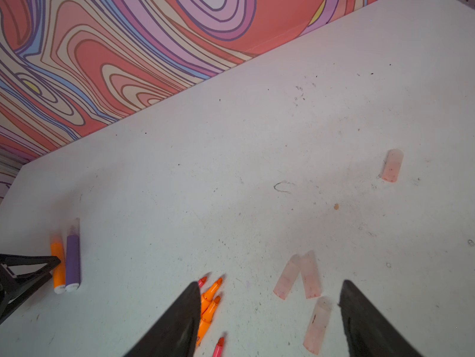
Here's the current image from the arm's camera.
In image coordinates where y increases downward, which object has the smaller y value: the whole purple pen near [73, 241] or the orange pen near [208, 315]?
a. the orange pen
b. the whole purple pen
b
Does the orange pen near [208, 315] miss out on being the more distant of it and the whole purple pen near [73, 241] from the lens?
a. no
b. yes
b
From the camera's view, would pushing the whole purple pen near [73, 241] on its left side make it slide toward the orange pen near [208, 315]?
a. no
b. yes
b
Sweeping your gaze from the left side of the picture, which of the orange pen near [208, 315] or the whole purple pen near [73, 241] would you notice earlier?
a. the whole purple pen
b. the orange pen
a
